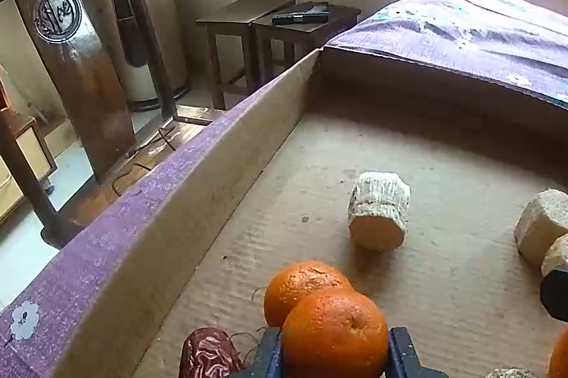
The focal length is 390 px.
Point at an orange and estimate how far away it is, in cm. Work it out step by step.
Location: (335, 331)
Edge pixels: (282, 343), (387, 343)
Size in pixels = 387 - 282 = 105 px
Physical size ~ 3.0 cm
Depth = focal length * physical size / size in pixels = 390 * 3.0 / 105 = 11.1 cm
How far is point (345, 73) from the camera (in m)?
0.266
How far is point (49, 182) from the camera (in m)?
1.338
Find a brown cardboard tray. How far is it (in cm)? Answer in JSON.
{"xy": [472, 146], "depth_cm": 24.9}
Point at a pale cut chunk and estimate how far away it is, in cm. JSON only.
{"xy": [553, 214], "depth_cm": 16.8}
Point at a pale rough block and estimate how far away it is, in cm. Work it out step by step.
Location: (381, 197)
Edge pixels: (374, 250), (382, 172)
Size in pixels = sqrt((382 - 374)**2 + (250 - 172)**2) = 78 px
Physical size ~ 3.6 cm
Depth = focal length * physical size / size in pixels = 390 * 3.6 / 78 = 18.0 cm
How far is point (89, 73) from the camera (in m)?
0.526
